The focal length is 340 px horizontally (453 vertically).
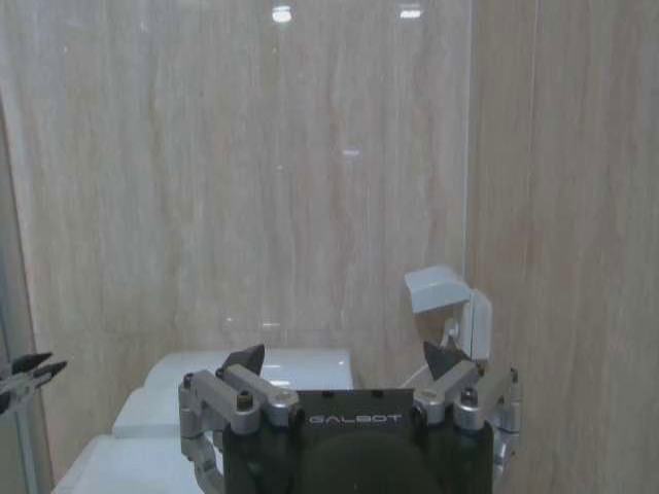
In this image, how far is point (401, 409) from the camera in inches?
5.64

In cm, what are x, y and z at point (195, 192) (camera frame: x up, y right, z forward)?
(9.9, -32.3, 78.4)

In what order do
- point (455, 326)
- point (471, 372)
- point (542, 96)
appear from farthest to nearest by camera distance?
point (455, 326) → point (542, 96) → point (471, 372)

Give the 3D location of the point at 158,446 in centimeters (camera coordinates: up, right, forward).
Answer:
(-22.3, -26.4, 50.1)

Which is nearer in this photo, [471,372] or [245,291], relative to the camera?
[471,372]

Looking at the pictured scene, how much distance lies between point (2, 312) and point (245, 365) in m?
0.973

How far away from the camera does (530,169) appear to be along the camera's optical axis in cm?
52.2

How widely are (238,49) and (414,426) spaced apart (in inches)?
30.11

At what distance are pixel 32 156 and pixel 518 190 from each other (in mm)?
1052

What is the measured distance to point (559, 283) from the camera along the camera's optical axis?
45.4 centimetres

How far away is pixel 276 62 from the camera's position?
0.748 meters

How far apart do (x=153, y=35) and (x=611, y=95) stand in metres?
0.839

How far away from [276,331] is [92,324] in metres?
0.466

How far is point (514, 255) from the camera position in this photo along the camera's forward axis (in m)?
0.569

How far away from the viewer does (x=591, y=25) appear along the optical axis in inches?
15.60

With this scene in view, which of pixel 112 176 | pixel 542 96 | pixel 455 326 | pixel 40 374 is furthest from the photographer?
pixel 112 176

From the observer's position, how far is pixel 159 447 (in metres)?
0.501

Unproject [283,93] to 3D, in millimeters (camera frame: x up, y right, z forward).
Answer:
(264, -110, 755)

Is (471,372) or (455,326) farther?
(455,326)

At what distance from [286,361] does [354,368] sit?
20.9cm

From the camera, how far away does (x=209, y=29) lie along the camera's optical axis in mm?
745

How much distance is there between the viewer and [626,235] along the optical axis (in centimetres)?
34.8
